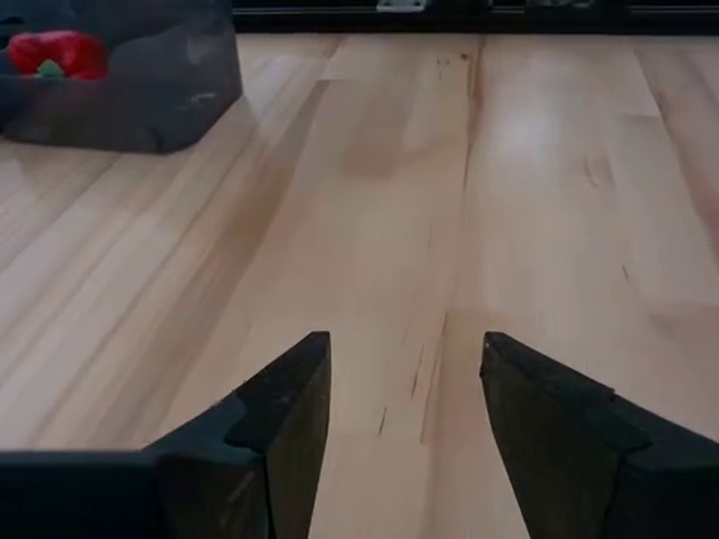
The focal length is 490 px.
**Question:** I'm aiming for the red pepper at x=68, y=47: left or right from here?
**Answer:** left

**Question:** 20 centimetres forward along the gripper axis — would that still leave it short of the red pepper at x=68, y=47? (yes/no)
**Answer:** yes

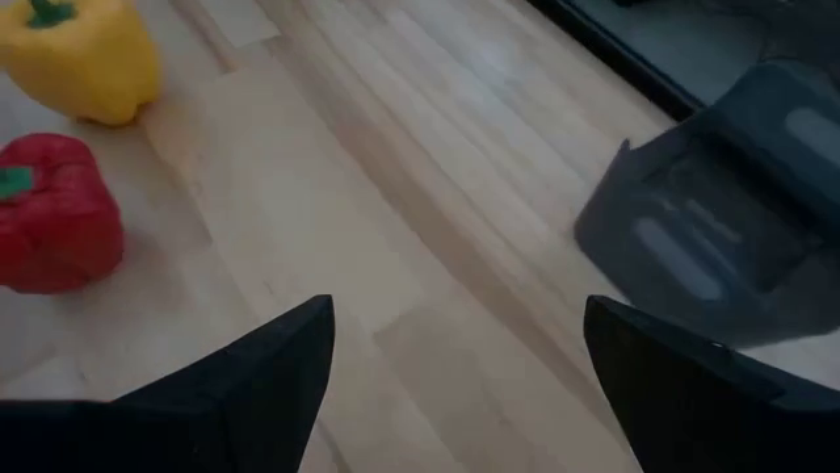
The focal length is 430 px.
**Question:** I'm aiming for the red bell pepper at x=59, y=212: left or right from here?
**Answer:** left

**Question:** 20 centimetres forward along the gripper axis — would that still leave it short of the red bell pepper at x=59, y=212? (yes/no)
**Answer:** no

